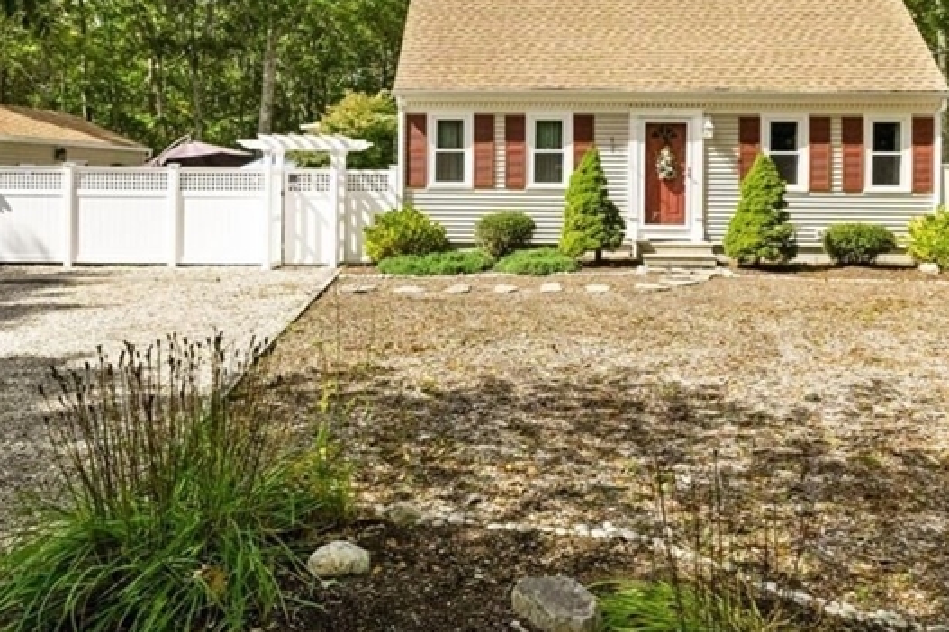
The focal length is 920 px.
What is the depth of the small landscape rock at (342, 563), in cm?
335.6
